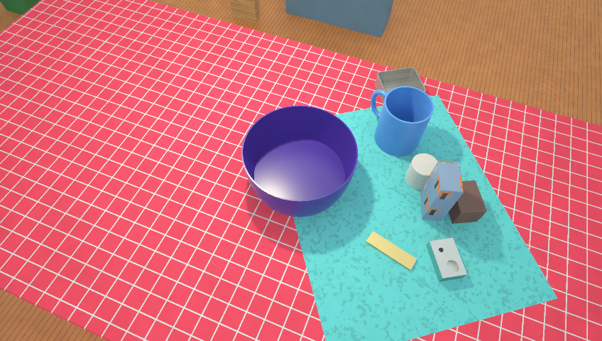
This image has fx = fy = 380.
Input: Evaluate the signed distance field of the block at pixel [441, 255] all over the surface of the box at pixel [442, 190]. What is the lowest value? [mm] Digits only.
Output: 38
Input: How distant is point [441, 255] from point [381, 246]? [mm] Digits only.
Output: 97
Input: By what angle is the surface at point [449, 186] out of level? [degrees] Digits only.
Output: 1
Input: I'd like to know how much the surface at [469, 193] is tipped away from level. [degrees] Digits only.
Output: 0
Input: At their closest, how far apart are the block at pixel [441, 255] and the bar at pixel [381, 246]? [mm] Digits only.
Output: 25
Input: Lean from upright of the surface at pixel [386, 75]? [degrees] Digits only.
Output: 0
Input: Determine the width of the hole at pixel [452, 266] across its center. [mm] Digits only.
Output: 21
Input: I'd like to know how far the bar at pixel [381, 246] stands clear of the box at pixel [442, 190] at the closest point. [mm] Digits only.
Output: 73
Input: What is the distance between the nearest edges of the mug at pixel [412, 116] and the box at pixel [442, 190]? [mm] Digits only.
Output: 82
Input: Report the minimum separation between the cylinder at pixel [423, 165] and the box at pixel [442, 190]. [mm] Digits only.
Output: 5
